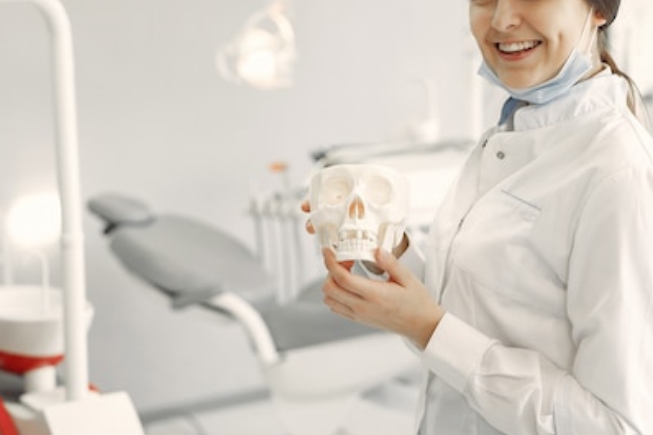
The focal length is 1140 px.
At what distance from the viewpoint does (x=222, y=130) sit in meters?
4.11

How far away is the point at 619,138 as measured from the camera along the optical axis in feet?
3.90

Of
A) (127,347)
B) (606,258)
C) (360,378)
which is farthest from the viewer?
(127,347)

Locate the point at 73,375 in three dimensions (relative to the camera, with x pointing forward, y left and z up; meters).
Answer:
(2.03, 0.45, -0.28)

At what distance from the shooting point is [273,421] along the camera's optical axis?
414 cm

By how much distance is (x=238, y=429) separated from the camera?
404 centimetres

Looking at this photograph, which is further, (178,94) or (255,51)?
(178,94)

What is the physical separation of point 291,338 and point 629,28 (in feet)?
4.88

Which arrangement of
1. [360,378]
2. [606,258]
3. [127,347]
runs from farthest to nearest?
1. [127,347]
2. [360,378]
3. [606,258]

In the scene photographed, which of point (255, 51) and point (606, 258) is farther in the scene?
point (255, 51)

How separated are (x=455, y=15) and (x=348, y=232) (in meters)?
3.47

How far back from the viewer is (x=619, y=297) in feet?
3.69

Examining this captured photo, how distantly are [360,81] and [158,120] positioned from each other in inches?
33.1

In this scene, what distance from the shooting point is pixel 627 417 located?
116 centimetres

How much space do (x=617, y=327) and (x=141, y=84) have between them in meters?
3.01

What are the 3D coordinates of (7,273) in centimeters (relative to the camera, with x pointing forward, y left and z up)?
(339, 94, -16)

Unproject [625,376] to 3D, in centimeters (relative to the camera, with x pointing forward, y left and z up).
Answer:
(114, -30, -16)

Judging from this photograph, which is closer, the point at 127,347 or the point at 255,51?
the point at 255,51

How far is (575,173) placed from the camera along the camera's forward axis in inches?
46.8

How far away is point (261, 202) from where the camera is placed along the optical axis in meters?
3.71

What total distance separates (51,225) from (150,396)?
0.81m

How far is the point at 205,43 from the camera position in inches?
159

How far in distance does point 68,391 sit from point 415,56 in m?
2.77
